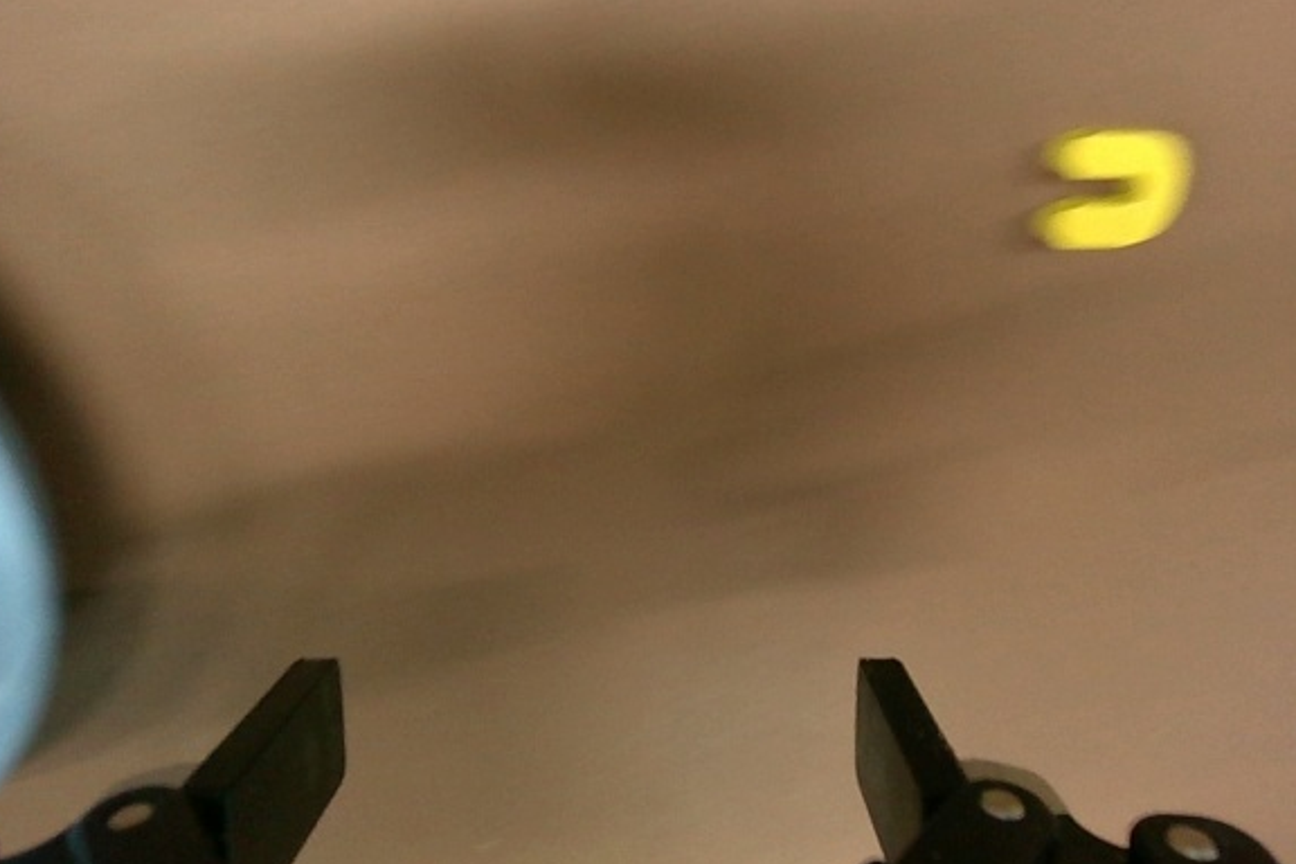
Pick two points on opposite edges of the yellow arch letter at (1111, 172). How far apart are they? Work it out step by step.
Physical size ≈ 2.4 cm
Edges: (1111, 131), (1111, 248)
Size in pixels = 248 - 131 = 117 px
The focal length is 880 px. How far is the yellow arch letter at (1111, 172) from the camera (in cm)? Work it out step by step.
Depth = focal length · physical size / size in pixels = 880 · 2.4 / 117 = 18.1 cm
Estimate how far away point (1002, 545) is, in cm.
21.7
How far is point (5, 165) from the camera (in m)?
0.16
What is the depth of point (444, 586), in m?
0.21
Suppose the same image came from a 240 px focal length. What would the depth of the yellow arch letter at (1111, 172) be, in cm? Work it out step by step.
Depth = focal length · physical size / size in pixels = 240 · 2.4 / 117 = 4.9 cm
